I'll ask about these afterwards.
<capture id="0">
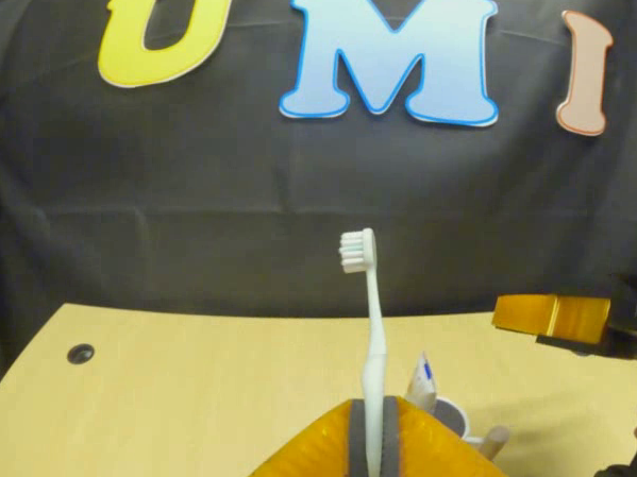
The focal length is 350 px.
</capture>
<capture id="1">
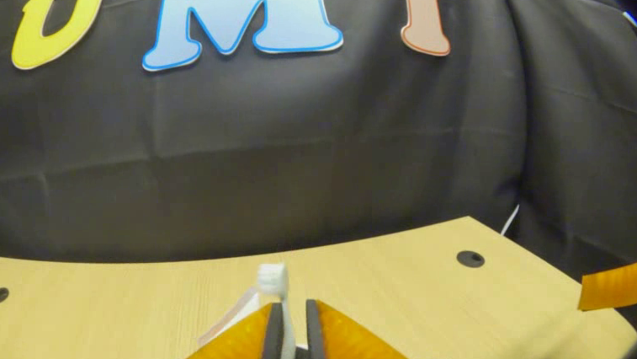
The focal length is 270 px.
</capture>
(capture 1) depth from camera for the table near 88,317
0.250m
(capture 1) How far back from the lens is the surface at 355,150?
0.574m
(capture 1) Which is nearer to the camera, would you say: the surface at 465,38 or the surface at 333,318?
The surface at 333,318
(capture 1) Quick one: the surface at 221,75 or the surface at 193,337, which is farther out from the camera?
The surface at 221,75
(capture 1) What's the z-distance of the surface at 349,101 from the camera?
0.543m
